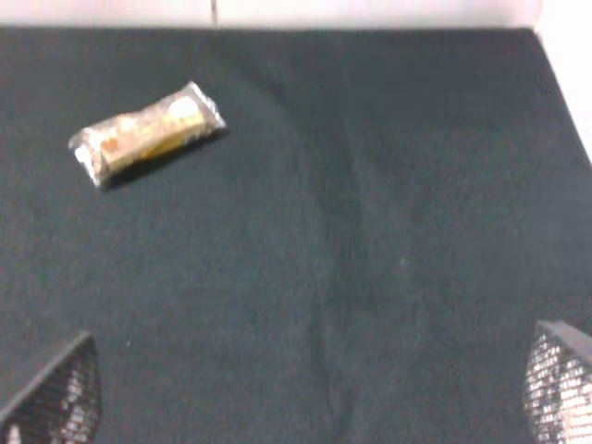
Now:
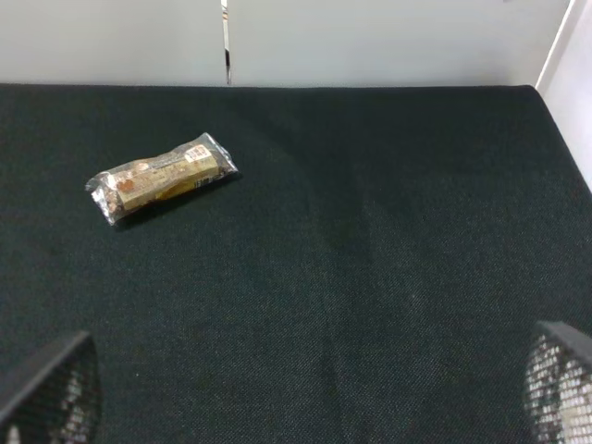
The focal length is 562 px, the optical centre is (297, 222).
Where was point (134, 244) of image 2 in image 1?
[121, 207]
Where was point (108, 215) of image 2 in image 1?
[93, 175]
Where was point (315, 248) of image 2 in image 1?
[305, 210]
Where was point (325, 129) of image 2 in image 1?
[316, 77]
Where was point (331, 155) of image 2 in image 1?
[322, 108]
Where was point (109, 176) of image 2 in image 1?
[93, 134]
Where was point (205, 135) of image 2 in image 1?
[191, 85]
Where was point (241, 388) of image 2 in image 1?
[232, 355]
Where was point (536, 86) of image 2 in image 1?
[537, 26]
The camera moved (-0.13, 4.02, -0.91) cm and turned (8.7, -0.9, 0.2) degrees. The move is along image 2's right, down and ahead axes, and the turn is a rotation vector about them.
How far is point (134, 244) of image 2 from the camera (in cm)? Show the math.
Same point in image 1: (121, 207)
Lens distortion: small
With the camera's turn undone = (121, 207) rotated by (-8.7, 0.9, -0.2) degrees = (129, 293)
Parallax in y = 293 - 244 = 49 px
Pixels from centre = 293 - 222 = 71 px
Depth = (focal length × move down - pixels from centre × move ahead) / parallax = (562 × 4.02 - 71 × (-0.91)) / 49 = (2259.24 - (-64.61)) / 49 = 2323.85 / 49 = 47.4 cm
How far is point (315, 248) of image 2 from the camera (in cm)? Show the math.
Same point in image 1: (305, 210)
Lens distortion: small
With the camera's turn undone = (305, 210) rotated by (-8.7, 0.9, -0.2) degrees = (314, 296)
Parallax in y = 296 - 248 = 48 px
Pixels from centre = 296 - 222 = 74 px
Depth = (focal length × move down - pixels from centre × move ahead) / parallax = (562 × 4.02 - 74 × (-0.91)) / 48 = (2259.24 - (-67.34)) / 48 = 2326.58 / 48 = 48.5 cm
